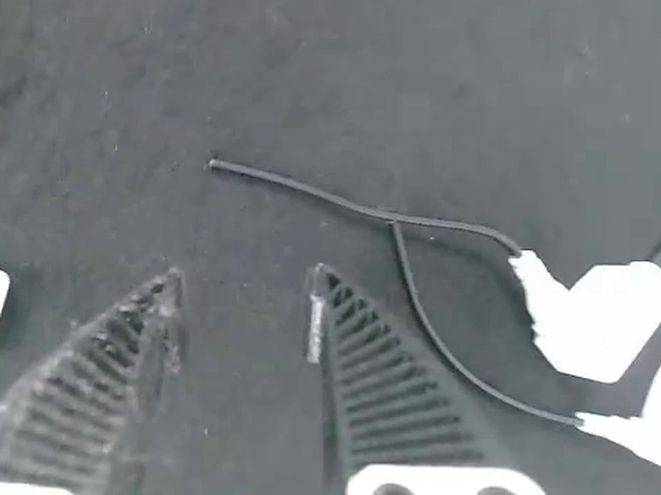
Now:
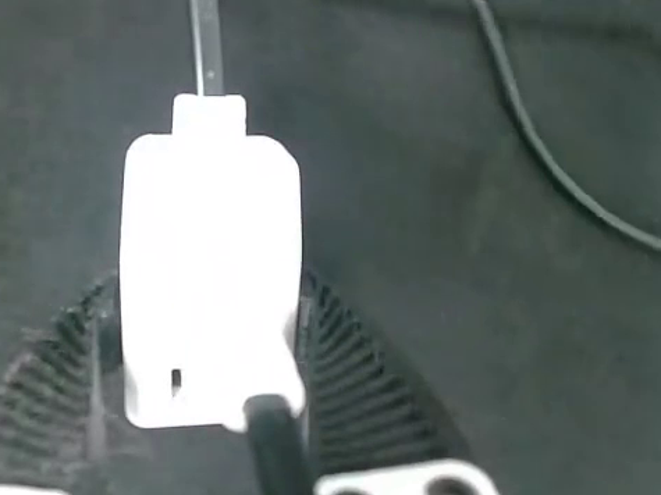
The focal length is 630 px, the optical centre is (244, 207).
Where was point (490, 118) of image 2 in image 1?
[395, 293]
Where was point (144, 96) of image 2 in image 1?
[191, 243]
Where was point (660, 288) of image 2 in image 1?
[490, 423]
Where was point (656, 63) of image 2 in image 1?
[490, 277]
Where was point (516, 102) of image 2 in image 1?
[410, 286]
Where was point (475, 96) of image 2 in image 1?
[387, 278]
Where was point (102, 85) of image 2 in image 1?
[167, 231]
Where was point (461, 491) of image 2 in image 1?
on the gripper
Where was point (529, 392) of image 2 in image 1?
hidden
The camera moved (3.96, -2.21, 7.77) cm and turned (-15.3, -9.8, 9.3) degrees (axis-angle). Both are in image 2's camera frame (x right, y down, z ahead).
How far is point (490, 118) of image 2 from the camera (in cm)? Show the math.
Match in image 1: (395, 293)
Lens distortion: small
With the camera's turn undone = (395, 293) rotated by (15.3, 9.8, -9.3) degrees = (515, 88)
Parallax in y = 88 − 118 = -30 px
Pixels from centre = 88 − 207 = -119 px
Depth = (focal length × move down − pixels from centre × move ahead) ÷ parallax = (630 × (-2.21) − (-119) × 7.77) ÷ (-30) = (-1392.3 − (-924.63)) ÷ (-30) = -467.67 ÷ (-30) = 15.6 cm
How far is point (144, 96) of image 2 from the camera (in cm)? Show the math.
Match in image 1: (191, 243)
Lens distortion: small
With the camera's turn undone = (191, 243) rotated by (15.3, 9.8, -9.3) degrees = (292, 72)
Parallax in x = 292 − 144 = 148 px
Pixels from centre = 292 − 244 = 48 px
Depth = (focal length × move right − pixels from centre × move ahead) ÷ parallax = (630 × 3.96 − 48 × 7.77) ÷ 148 = (2494.8 − 372.96) ÷ 148 = 2121.84 ÷ 148 = 14.3 cm
